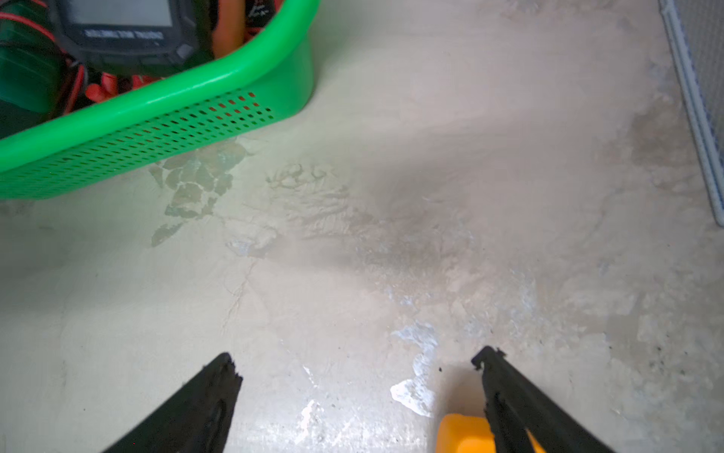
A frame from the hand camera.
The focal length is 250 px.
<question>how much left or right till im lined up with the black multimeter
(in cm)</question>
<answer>11.6 to the left</answer>
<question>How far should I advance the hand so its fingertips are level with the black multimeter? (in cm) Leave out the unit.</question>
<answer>8.8</answer>
